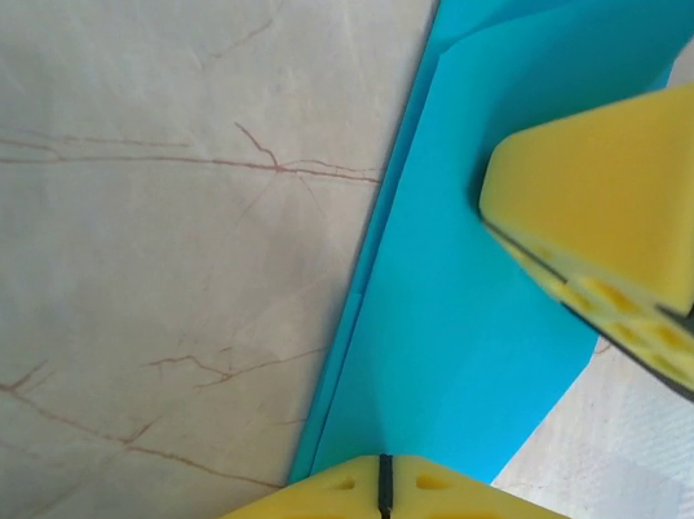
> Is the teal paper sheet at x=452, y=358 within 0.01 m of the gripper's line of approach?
No.
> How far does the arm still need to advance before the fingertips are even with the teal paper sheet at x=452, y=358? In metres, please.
0.018
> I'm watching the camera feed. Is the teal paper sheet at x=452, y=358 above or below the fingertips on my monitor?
Above.
